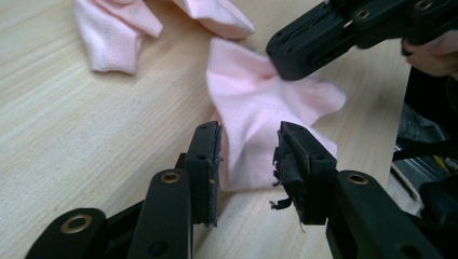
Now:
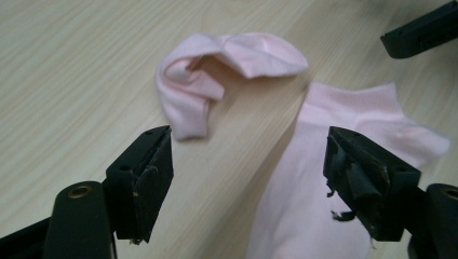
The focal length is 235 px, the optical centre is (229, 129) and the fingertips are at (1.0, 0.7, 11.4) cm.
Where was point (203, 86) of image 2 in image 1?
[138, 14]
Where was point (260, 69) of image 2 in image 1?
[207, 11]
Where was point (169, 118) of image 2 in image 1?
[84, 40]
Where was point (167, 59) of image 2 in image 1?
out of view
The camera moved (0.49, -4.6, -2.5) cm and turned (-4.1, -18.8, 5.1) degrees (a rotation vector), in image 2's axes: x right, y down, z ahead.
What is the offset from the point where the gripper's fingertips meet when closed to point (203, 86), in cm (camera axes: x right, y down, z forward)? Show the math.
Same point in image 1: (138, 14)
Lens distortion: small
With the camera's turn undone = (138, 14) rotated by (4.1, 18.8, -5.1) degrees = (208, 7)
Disparity in y = 7 − 86 = -79 px
Pixels from centre = 7 − 129 = -122 px
Depth = (focal length × move down − pixels from centre × move ahead) / disparity = (235 × (-4.6) − (-122) × (-2.5)) / (-79) = (-1081 − 305) / (-79) = -1386 / (-79) = 17.5 cm
Right of the camera = (x − centre x) × depth / focal length = (203 − 229) × 17.5 / 235 = -1.9 cm
Down from the camera = (y − centre y) × depth / focal length = (86 − 129) × 17.5 / 235 = -3.2 cm
From the fingertips = (right, down, depth) − fingertips = (-1.9, -3.2, 17.5) − (1.0, 0.7, 11.4) = (-2.9, -3.9, 6.1) cm
Between the fingers? no
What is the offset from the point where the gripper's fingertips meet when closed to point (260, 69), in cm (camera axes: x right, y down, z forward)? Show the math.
Same point in image 1: (207, 11)
Lens distortion: small
With the camera's turn undone = (207, 11) rotated by (4.1, 18.8, -5.1) degrees = (274, -14)
Disparity in y = -14 − 69 = -83 px
Pixels from centre = -14 − 129 = -143 px
Depth = (focal length × move down − pixels from centre × move ahead) / disparity = (235 × (-4.6) − (-143) × (-2.5)) / (-83) = (-1081 − 357.5) / (-83) = -1438.5 / (-83) = 17.3 cm
Right of the camera = (x − centre x) × depth / focal length = (260 − 229) × 17.3 / 235 = 2.3 cm
Down from the camera = (y − centre y) × depth / focal length = (69 − 129) × 17.3 / 235 = -4.4 cm
From the fingertips = (right, down, depth) − fingertips = (2.3, -4.4, 17.3) − (1.0, 0.7, 11.4) = (1.3, -5.1, 5.9) cm
Between the fingers? no
